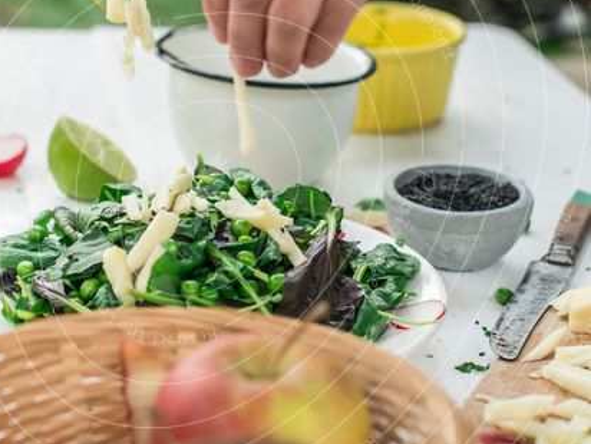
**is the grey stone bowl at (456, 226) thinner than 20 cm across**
Yes.

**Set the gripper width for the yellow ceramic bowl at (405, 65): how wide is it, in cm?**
8.1

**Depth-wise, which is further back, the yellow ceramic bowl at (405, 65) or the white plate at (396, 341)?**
yellow ceramic bowl

